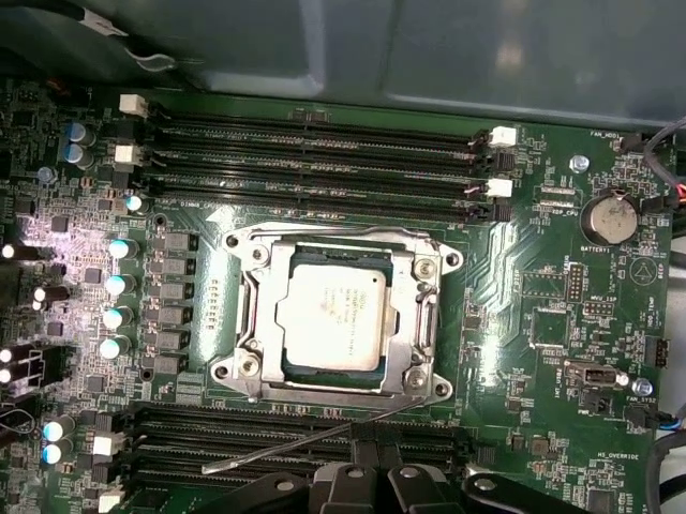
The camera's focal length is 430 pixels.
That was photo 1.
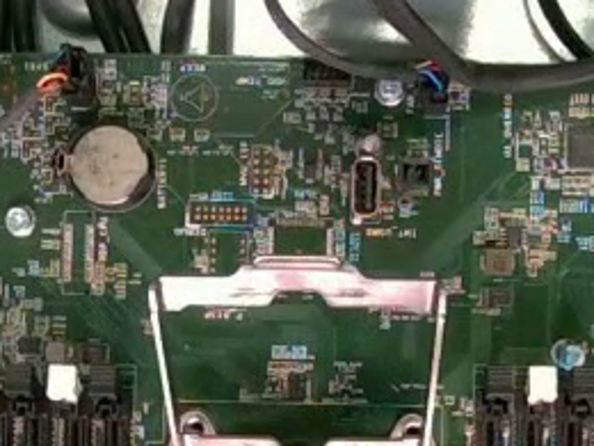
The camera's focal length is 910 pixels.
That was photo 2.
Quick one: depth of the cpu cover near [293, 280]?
22.9 cm
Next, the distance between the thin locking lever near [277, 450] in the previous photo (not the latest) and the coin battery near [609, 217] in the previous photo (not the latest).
16.8 cm
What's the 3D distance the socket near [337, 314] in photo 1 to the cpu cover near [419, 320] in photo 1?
3.4 cm
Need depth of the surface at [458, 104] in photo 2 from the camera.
23.5 cm
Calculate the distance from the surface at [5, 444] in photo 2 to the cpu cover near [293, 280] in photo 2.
8.3 cm
